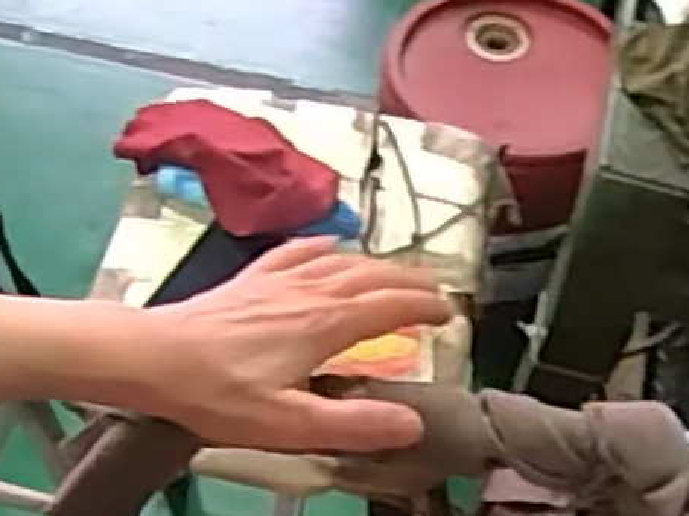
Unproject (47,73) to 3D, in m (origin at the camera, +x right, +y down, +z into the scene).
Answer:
(-0.507, -0.314, 1.960)

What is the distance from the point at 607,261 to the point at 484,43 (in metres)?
0.65

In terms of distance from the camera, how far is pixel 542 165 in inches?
52.97

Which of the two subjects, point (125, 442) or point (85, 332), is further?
point (125, 442)

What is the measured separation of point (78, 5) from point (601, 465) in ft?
5.73

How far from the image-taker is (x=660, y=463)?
470mm

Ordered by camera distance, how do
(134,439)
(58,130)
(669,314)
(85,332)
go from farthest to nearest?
(58,130) → (669,314) → (134,439) → (85,332)

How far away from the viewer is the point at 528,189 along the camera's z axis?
1.39 metres

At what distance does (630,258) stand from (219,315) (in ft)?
1.73

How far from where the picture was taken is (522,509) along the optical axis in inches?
20.31

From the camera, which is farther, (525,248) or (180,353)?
(525,248)

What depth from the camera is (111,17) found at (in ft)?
6.66

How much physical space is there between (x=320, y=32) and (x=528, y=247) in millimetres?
748

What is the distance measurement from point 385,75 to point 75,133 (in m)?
0.60

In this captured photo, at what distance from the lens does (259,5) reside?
2097 mm

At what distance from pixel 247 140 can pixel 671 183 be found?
0.30 meters

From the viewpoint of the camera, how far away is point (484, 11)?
1517 mm

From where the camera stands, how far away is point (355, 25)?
2.11 meters

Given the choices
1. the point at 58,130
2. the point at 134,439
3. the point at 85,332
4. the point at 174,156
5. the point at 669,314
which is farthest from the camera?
the point at 58,130

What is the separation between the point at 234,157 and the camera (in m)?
0.82

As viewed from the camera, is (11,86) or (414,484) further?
(11,86)

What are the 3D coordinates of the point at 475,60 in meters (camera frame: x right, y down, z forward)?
(0.166, -0.252, 1.504)

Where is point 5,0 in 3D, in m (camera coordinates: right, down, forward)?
(-0.614, -0.465, 2.057)
